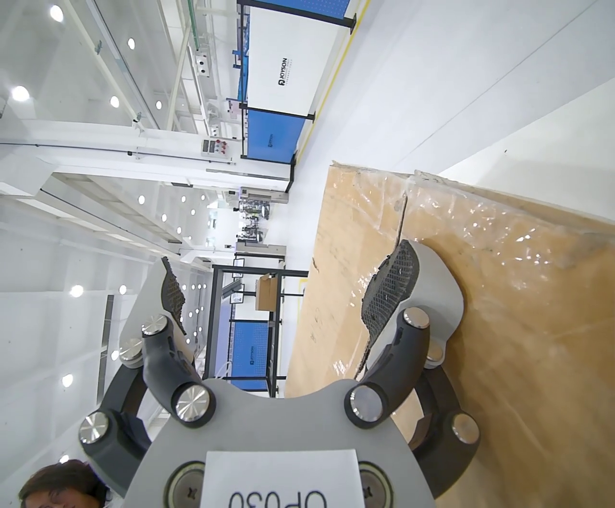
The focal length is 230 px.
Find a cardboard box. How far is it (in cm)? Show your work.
Pixel: (265, 285)
Edges: (265, 310), (267, 274)
Apparent size = √((267 - 265)² + (310 - 274)²) = 36 px
Real size ≈ 22.8 cm
Distance from the camera = focal length × real size / apparent size = 230 × 22.8 / 36 = 145.7 cm
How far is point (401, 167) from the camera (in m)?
1.402
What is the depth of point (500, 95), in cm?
77.9
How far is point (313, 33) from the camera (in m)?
2.215
